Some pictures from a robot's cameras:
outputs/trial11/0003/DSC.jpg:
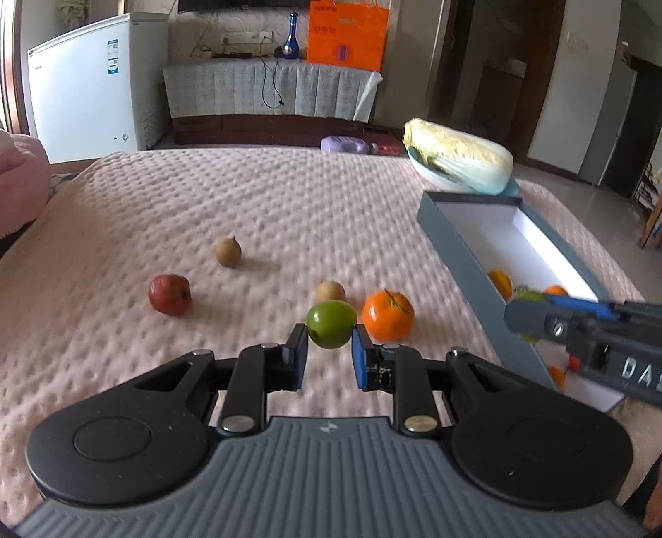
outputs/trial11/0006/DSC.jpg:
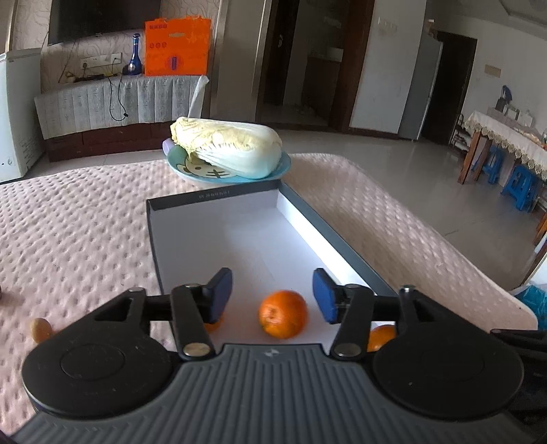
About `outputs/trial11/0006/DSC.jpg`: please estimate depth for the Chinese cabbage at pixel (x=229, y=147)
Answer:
The Chinese cabbage at pixel (x=229, y=147) sits 36.7 centimeters from the camera.
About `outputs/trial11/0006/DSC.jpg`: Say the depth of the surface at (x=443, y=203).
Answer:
The distance from the camera to the surface at (x=443, y=203) comes out to 170.1 centimeters.
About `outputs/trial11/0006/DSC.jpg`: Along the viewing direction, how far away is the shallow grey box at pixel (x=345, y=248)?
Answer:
The camera sees the shallow grey box at pixel (x=345, y=248) at a depth of 24.4 centimeters.
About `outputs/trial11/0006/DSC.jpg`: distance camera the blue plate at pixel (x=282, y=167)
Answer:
The depth of the blue plate at pixel (x=282, y=167) is 40.3 centimeters.
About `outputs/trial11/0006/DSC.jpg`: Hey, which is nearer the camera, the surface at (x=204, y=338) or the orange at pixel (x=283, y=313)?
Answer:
In the depth comparison of the surface at (x=204, y=338) and the orange at pixel (x=283, y=313), the closer one is the surface at (x=204, y=338).
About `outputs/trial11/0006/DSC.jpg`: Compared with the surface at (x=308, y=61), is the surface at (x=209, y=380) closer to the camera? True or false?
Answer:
true
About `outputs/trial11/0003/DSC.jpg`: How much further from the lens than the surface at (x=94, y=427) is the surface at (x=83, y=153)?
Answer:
Along the optical axis, the surface at (x=83, y=153) is offset behind the surface at (x=94, y=427) by 129.5 centimeters.
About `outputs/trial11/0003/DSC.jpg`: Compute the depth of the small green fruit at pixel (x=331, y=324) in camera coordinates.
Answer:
The small green fruit at pixel (x=331, y=324) has a depth from the camera of 15.2 centimeters.
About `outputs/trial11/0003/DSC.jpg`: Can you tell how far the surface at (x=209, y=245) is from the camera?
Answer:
Along the camera's viewing axis, the surface at (x=209, y=245) is 29.7 centimeters out.
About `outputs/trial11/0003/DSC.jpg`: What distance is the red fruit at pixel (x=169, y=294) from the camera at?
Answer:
The distance between the lens and the red fruit at pixel (x=169, y=294) is 21.3 centimeters.
